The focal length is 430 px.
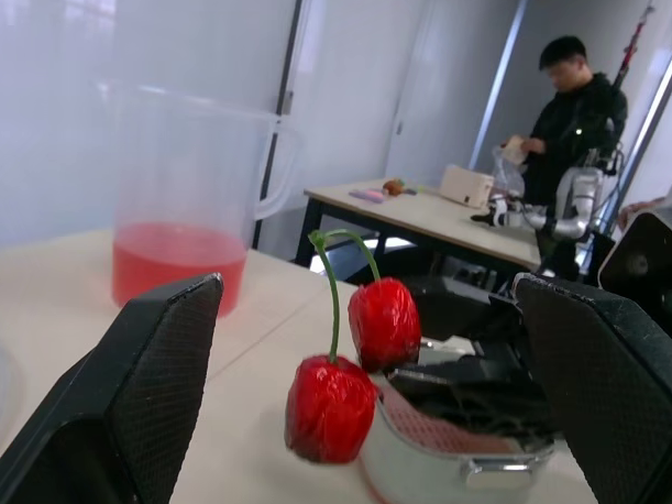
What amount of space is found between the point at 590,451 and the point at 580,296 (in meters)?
0.026

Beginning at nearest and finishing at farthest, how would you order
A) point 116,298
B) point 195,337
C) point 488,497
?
point 195,337 < point 488,497 < point 116,298

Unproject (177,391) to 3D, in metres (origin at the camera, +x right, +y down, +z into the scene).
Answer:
(-0.028, 0.024, 0.075)

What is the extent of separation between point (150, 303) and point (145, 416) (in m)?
0.018

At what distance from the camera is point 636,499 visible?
6.3 cm

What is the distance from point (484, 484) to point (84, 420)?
336mm

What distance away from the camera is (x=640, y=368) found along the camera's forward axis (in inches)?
2.47

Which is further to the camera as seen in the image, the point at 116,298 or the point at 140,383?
the point at 116,298

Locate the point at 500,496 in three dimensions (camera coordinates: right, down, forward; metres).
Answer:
(0.130, 0.193, 0.336)

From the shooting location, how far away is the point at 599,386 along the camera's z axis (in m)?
0.070

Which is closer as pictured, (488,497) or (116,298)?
(488,497)

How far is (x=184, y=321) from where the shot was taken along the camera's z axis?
77mm

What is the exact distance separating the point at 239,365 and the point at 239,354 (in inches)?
0.94

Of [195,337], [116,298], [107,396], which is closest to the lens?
[107,396]

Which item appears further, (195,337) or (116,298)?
(116,298)

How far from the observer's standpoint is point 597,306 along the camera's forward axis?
0.074 meters

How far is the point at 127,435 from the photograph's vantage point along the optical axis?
0.059m

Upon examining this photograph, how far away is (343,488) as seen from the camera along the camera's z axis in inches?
13.42

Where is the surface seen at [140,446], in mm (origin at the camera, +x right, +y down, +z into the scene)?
(-28, 28, 62)

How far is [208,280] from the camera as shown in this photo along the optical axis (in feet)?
0.307

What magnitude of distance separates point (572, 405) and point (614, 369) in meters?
0.013

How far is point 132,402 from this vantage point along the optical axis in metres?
0.060
